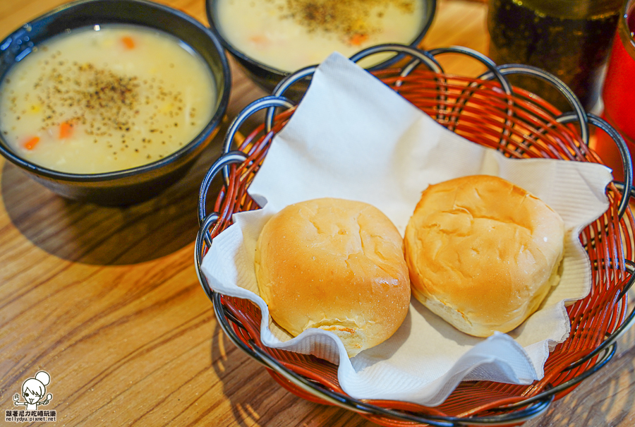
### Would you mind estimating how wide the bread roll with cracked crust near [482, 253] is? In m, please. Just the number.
0.068

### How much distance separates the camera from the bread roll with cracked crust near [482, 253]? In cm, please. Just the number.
31.4

